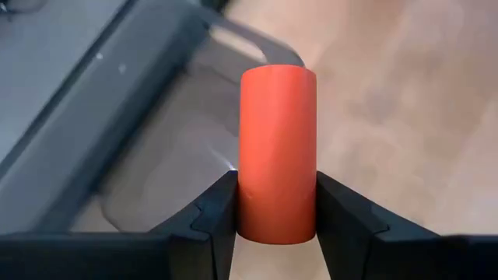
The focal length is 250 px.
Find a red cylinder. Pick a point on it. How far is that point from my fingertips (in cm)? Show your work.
Where the fingertips would meet: pixel (274, 186), depth ≈ 11.0 cm
Red cylinder: pixel (276, 148), depth ≈ 8.7 cm
Ahead = object depth − fingertip depth = 8.7 − 11.0 = -2.3 cm
Right of the fingertips ≈ -0.1 cm
Down from the fingertips ≈ -1.7 cm
Total distance = √(ahead² + right² + down²) = √((-2.3)² + (-0.1)² + (-1.7)²) = 2.9 cm
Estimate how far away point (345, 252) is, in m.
0.073
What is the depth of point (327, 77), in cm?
22.9
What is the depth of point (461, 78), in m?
0.210
